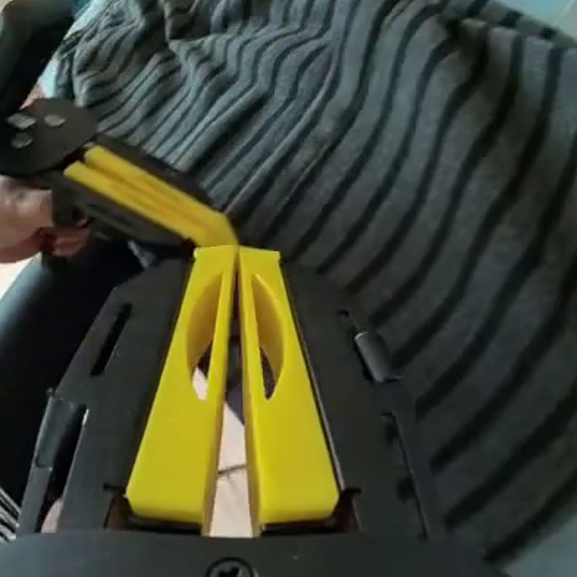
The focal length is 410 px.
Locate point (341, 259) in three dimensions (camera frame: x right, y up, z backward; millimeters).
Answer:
(35, 19, -269)

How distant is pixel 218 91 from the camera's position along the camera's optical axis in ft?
1.253

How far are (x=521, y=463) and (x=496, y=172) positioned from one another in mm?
161

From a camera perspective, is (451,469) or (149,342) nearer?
(149,342)

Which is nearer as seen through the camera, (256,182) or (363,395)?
(363,395)

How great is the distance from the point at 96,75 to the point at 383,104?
0.405 metres

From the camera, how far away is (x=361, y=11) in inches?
11.70

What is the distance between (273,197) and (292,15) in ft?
0.671

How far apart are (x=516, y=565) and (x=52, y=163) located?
325 millimetres

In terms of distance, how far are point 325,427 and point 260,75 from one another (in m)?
0.356

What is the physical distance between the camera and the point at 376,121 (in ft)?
0.910

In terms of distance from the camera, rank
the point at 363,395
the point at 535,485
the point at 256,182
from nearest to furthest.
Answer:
the point at 363,395 → the point at 535,485 → the point at 256,182

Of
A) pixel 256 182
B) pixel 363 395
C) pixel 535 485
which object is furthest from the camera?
pixel 256 182

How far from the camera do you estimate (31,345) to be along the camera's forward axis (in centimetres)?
34.2

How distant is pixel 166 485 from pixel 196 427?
12 millimetres

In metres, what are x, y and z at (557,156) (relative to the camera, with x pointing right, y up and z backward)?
(0.159, 0.073, -0.209)

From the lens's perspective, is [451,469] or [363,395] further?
[451,469]

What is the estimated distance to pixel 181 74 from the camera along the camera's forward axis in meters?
0.425

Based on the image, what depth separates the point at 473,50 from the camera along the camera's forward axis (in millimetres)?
237

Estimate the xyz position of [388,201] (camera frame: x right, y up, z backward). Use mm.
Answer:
(65, 55, -262)

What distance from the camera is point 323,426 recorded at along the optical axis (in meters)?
0.076

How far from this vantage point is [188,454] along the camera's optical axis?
0.220 feet

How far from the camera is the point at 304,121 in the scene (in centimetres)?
31.4
